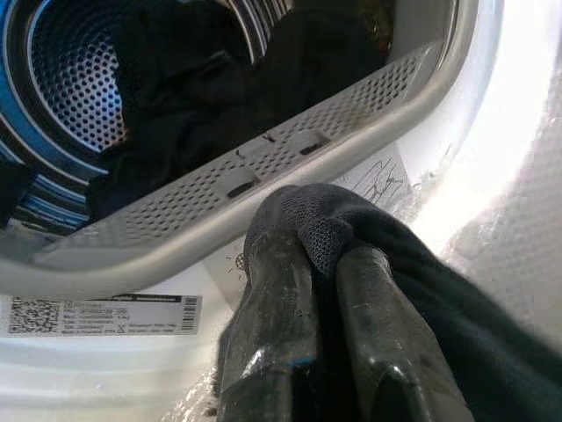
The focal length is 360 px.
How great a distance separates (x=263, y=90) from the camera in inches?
12.86

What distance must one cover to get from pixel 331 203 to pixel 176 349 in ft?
0.485

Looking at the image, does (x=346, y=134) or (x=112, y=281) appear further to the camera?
(x=346, y=134)

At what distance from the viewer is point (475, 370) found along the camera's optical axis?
0.082 metres

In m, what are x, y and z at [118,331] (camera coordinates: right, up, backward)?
(-0.089, -0.062, -0.185)

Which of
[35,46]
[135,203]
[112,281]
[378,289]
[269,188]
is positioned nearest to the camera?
[378,289]

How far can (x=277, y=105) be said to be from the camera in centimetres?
31.6

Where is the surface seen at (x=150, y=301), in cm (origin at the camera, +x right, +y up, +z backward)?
(-7.3, -4.8, -18.9)

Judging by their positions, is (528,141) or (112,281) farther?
(528,141)

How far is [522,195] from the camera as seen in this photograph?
23.6cm

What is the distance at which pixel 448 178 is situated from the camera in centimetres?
23.9

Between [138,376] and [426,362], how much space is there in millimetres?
176

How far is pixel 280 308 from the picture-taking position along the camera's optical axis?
0.060m

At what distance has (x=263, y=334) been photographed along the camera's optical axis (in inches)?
2.22

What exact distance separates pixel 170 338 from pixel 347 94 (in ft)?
0.694

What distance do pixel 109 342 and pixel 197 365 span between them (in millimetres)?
48

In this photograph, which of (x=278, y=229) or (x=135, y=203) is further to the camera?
(x=135, y=203)

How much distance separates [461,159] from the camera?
0.789ft

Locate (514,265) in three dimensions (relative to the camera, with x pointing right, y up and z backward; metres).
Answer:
(0.153, -0.034, -0.234)

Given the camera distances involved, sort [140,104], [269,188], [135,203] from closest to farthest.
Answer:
[269,188], [135,203], [140,104]

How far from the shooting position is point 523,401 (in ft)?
0.262

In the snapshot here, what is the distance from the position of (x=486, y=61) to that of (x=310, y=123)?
5.15 inches

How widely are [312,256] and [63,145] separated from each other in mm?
713
